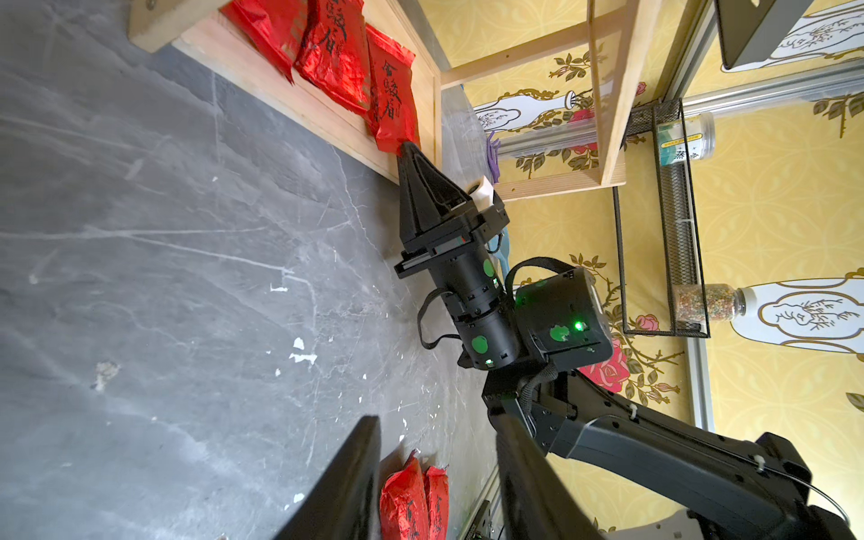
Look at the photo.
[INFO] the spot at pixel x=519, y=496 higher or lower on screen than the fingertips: lower
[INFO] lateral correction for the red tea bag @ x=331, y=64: left
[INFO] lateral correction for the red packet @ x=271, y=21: left
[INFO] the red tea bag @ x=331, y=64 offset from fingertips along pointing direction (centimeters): 16.8
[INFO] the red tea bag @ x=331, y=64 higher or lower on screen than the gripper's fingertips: higher
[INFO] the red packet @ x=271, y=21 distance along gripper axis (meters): 0.135
